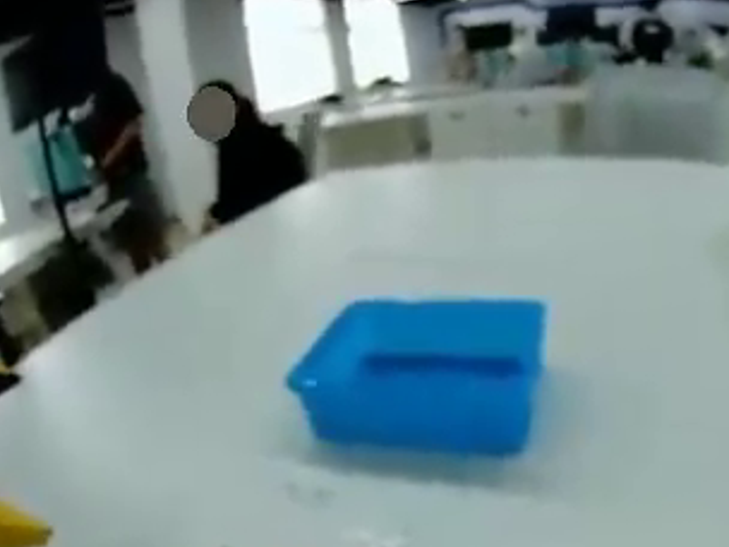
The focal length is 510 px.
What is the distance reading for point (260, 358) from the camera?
501 mm

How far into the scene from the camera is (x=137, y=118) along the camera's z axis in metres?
2.542

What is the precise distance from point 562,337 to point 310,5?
230.10 inches

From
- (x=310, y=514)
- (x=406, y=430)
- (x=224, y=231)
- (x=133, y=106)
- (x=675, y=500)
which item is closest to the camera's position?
(x=675, y=500)

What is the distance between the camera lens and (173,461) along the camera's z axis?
1.237ft

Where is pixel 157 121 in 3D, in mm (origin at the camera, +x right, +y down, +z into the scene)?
(-1831, -1322, 4024)

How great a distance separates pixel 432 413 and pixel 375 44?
5845 millimetres

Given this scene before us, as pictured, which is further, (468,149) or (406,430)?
(468,149)

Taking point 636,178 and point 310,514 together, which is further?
point 636,178

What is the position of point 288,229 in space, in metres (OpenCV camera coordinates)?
(-0.138, -0.080, 0.913)

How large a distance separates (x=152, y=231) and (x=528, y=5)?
4384 mm

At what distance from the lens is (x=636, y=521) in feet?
0.734

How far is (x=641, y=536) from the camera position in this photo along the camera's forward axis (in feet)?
0.704

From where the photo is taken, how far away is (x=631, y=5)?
13.847ft

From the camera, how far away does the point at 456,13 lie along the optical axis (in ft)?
16.830

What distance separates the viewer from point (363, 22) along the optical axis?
17.597 ft

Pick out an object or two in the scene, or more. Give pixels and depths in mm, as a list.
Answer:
- container [418, 370]: 410 mm

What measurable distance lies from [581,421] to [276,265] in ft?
1.747
